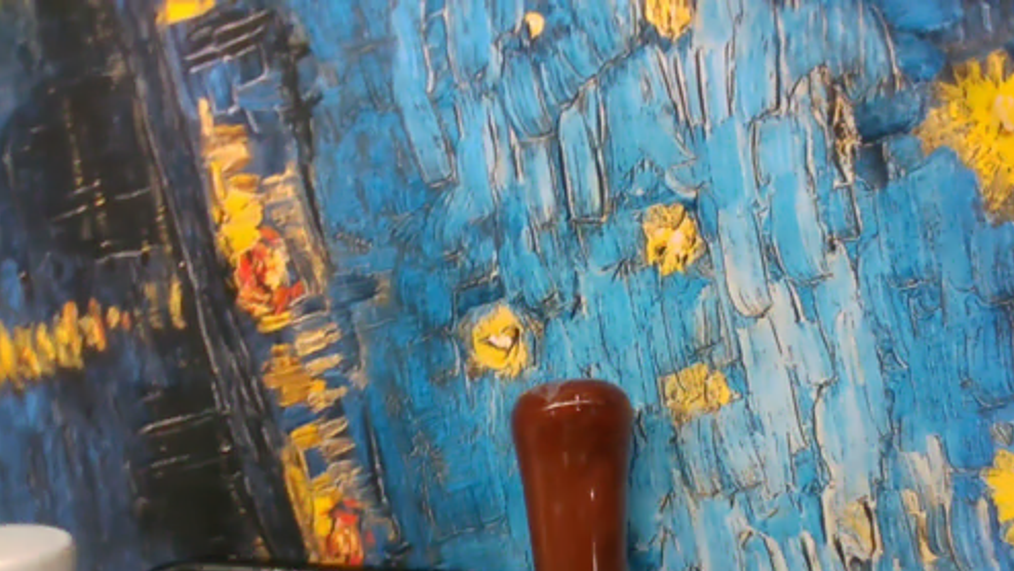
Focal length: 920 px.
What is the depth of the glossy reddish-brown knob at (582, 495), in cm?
29.7
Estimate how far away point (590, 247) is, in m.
0.330
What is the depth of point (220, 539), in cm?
35.5
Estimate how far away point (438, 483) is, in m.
0.342
